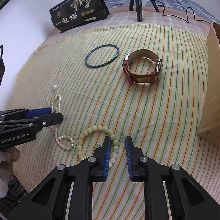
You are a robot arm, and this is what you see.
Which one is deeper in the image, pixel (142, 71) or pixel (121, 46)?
pixel (121, 46)
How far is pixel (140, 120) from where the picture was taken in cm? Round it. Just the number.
12
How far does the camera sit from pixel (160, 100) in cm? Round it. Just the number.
12
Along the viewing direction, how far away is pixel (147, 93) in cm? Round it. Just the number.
13
